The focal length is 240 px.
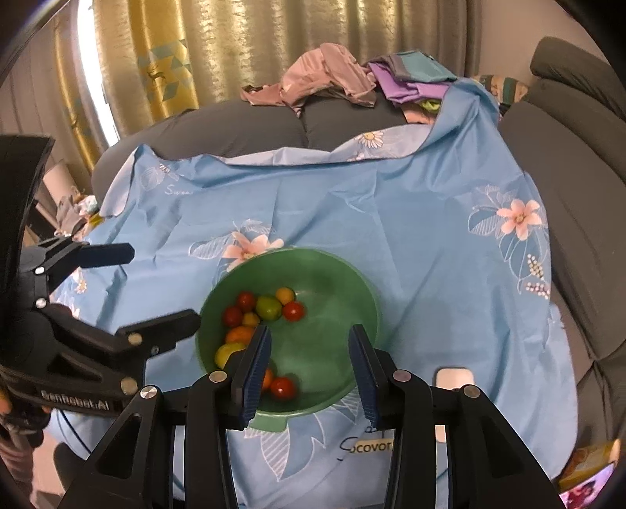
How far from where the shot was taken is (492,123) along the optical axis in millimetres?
405

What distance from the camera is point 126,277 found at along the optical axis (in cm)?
40.6

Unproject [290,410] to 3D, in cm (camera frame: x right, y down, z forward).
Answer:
(-2.4, 15.8, 23.5)

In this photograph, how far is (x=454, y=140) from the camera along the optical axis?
458mm

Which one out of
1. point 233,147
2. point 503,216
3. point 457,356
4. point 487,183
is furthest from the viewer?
point 233,147

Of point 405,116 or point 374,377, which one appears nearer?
point 374,377

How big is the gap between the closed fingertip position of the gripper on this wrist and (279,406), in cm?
16.8

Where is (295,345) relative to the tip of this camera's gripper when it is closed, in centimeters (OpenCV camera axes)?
(-2.2, 6.3, 17.2)

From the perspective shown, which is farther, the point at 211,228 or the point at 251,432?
the point at 211,228

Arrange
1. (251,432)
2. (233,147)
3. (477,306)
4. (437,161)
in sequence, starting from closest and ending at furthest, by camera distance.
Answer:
(251,432)
(477,306)
(437,161)
(233,147)

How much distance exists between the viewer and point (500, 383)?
0.707 feet

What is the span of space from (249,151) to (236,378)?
0.623 meters

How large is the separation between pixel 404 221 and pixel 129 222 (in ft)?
2.295

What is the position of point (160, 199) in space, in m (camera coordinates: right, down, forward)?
(-0.431, -0.195, 0.569)

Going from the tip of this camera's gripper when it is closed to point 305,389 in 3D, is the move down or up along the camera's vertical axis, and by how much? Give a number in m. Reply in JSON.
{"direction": "down", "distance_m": 0.107}

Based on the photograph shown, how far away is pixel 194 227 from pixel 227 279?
256mm

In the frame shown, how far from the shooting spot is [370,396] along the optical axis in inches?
2.93

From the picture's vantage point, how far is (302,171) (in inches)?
23.10

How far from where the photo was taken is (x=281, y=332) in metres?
0.314

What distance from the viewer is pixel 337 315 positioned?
31.5 cm

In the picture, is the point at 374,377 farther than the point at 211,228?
No

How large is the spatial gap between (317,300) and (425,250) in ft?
0.731

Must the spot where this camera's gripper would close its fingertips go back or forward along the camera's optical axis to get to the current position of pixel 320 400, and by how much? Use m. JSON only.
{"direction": "forward", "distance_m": 0.112}

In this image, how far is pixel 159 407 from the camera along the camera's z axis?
5.6cm

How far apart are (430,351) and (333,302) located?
0.152 m

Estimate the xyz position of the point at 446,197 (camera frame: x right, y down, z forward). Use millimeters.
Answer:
(321, -170, 495)

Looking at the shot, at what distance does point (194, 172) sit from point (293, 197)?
290 millimetres
